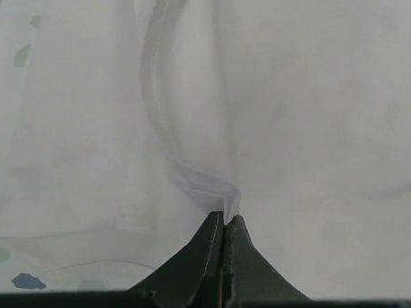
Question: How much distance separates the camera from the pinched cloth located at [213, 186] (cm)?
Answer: around 24.0 centimetres

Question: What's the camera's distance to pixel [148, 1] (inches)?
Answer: around 8.3 inches

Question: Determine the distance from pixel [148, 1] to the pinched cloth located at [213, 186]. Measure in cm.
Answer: around 11.9 centimetres

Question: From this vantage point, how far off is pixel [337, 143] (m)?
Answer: around 0.229 metres

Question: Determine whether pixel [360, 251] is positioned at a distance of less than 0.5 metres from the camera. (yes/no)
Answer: yes

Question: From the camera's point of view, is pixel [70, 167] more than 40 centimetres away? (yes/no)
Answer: no

